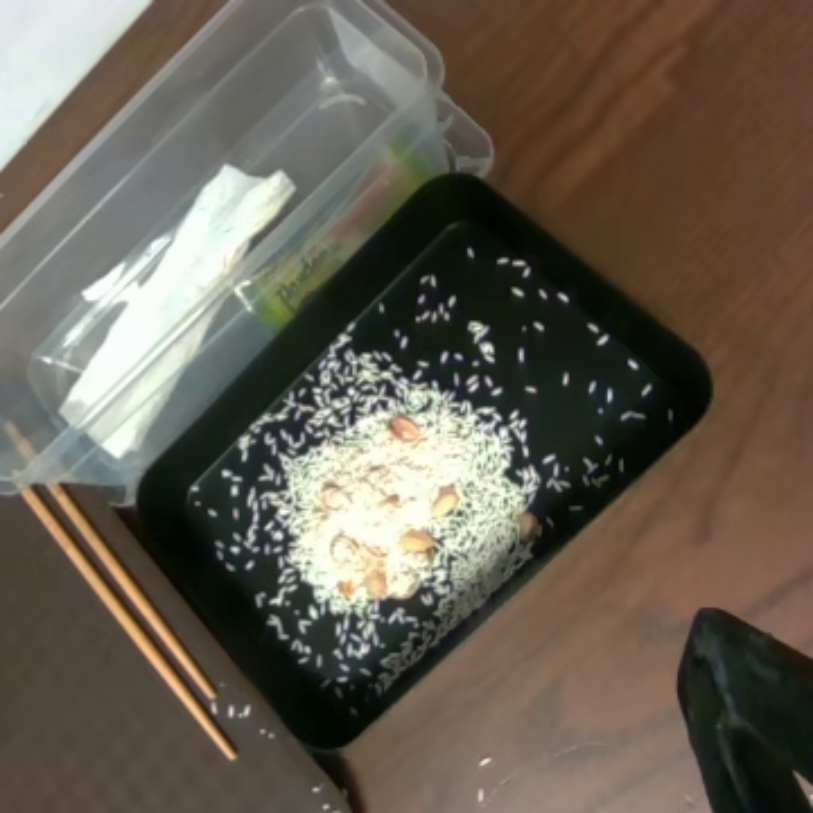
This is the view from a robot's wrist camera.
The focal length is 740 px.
1. Moving the black tray seen at <599, 353> horizontally to reach the chopstick seen at <57, 531>: right or left?
left
2. Is the black tray seen at <599, 353> narrower than 0.3 metres or not?
yes
3. Given the chopstick seen at <57, 531>, is the black tray seen at <599, 353> down or up from it in the picture?
up
